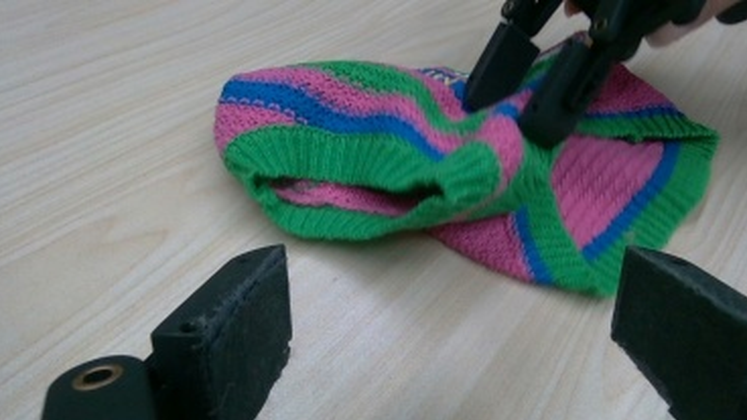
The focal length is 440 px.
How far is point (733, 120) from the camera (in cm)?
25.8
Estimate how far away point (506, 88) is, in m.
0.211
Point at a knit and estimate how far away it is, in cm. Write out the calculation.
Location: (358, 151)
Endpoints: (220, 104), (698, 198)
Size in pixels = √((698 − 220)² + (198 − 104)²) = 487 px
Physical size ≈ 21.7 cm
Distance from the camera = focal length × physical size ÷ size in pixels = 440 × 21.7 ÷ 487 = 19.6 cm
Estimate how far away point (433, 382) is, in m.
0.149
